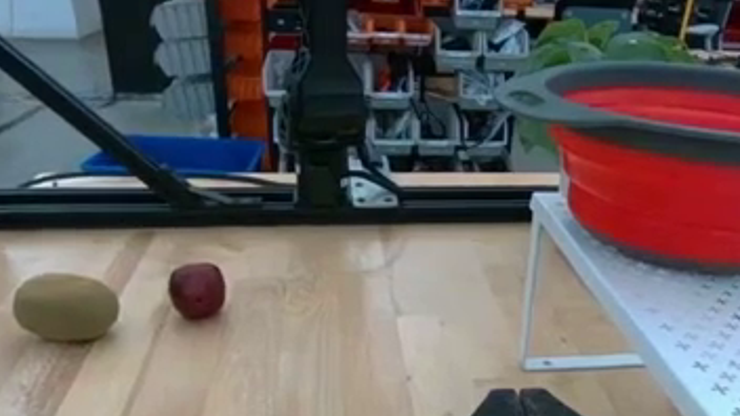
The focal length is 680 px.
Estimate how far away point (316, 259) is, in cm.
67.5
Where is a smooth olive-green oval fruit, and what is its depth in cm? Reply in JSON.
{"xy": [64, 305], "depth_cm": 49.9}
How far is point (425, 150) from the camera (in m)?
2.361
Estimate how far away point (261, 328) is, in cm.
55.1
